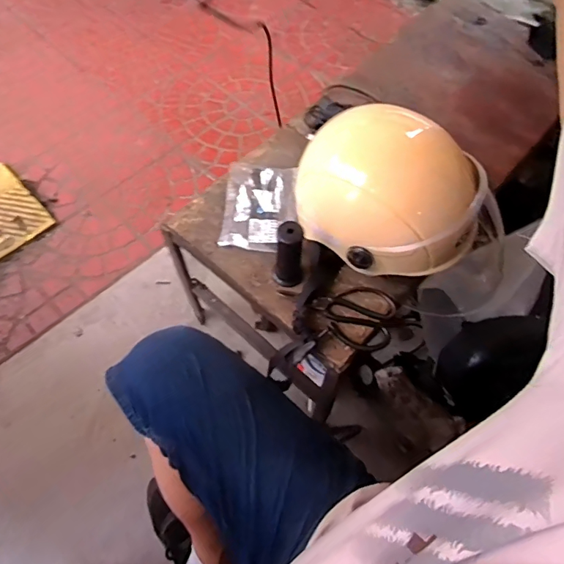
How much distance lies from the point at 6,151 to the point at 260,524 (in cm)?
121.3

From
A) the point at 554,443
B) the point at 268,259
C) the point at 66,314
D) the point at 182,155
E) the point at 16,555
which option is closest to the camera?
the point at 554,443

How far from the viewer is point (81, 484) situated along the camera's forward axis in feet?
2.959

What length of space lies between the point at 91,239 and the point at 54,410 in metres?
0.402

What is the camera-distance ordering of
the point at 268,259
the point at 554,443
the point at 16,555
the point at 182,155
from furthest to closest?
1. the point at 182,155
2. the point at 16,555
3. the point at 268,259
4. the point at 554,443

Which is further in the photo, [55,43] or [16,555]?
[55,43]

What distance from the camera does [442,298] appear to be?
0.924 m

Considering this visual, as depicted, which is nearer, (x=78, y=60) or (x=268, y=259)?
(x=268, y=259)

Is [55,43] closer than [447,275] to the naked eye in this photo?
No

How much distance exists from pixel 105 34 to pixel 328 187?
132.5 centimetres

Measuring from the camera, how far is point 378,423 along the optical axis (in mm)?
948

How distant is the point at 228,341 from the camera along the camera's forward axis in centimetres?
101.3

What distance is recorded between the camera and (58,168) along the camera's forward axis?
126.3 cm

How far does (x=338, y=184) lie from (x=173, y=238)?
0.282m

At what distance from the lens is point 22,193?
1.185m

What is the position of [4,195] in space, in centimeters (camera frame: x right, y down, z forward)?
(-69.9, -21.7, 118.4)

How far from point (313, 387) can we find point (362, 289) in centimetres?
23.9

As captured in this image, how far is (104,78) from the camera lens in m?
1.439

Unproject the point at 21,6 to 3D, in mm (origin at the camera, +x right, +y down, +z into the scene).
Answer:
(-912, -963, 1645)

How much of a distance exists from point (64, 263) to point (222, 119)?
1.969ft

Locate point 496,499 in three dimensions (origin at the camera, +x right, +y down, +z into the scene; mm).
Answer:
(111, 112, 243)

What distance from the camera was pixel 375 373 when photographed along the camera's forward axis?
3.167 feet

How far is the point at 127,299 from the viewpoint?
3.454 feet
